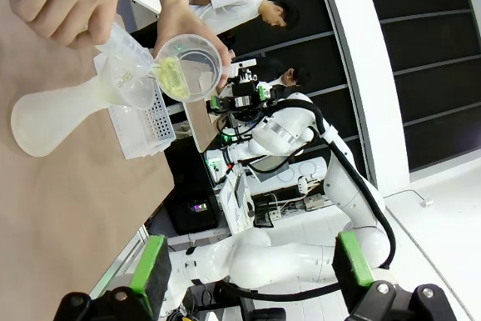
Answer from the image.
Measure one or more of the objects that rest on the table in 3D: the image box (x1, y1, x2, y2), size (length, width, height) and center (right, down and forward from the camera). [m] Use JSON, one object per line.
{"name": "white plastic bottle", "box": [11, 76, 110, 157], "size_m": [0.100, 0.038, 0.156], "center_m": [-0.273, -0.069, 0.380]}

